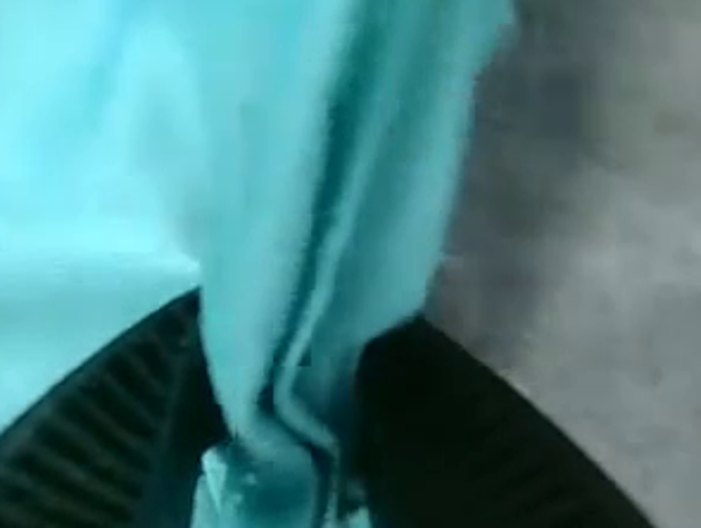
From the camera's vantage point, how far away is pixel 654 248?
130mm

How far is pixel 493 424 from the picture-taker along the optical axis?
4.20 inches

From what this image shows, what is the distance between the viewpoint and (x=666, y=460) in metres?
0.151

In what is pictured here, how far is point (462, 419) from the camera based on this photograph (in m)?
0.108

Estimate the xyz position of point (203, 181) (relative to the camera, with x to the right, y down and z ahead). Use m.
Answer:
(-0.016, -0.009, 0.119)

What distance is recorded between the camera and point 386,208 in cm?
11.9

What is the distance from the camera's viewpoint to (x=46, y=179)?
12.3 centimetres

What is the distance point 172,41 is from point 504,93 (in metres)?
0.037

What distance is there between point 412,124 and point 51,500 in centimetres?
5.1

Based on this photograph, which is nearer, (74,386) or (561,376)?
(74,386)

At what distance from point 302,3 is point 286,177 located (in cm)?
1.8

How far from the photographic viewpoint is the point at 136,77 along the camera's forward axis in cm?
11.4

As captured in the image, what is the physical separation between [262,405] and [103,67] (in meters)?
0.042

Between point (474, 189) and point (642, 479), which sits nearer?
point (474, 189)

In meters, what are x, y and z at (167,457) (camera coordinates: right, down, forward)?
(-0.017, 0.018, 0.105)

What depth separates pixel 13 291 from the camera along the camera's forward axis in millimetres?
131

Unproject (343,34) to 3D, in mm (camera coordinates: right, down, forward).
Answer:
(-1, -22, 104)

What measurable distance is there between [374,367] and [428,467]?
0.061 feet

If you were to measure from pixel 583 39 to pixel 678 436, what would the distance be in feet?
0.201

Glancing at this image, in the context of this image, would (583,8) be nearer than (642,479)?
Yes

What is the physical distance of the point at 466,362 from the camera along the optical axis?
117 mm
